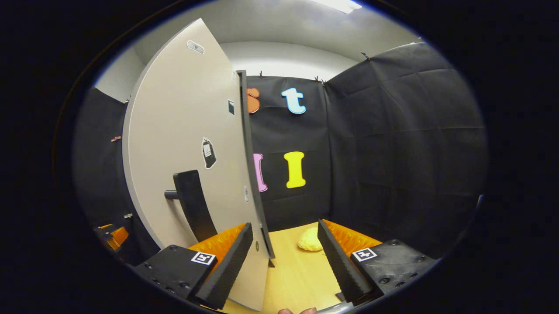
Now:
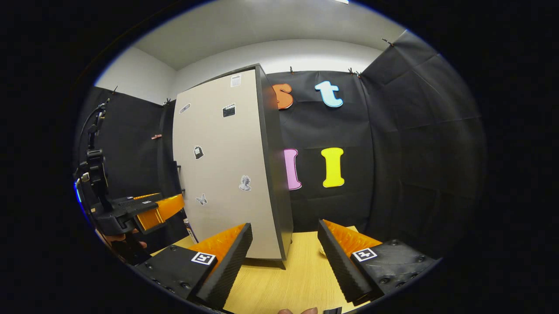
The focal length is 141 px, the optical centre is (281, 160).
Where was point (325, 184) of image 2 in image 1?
[288, 185]
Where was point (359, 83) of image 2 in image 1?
[322, 92]
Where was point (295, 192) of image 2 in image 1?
[262, 194]
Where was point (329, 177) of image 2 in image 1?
[291, 179]
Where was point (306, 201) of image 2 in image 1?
[272, 202]
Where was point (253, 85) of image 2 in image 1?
[238, 88]
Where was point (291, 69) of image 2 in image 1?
[260, 73]
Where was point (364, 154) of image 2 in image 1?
[322, 157]
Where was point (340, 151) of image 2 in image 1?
[301, 154]
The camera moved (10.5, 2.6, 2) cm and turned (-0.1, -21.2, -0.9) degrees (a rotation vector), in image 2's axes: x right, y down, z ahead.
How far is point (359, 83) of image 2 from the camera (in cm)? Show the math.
Same point in image 1: (322, 92)
Lens distortion: too large to triangulate
Depth by eye ≈ 81.2 cm
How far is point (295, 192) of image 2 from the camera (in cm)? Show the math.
Same point in image 1: (262, 194)
Lens distortion: too large to triangulate
Depth by eye ≈ 86.6 cm
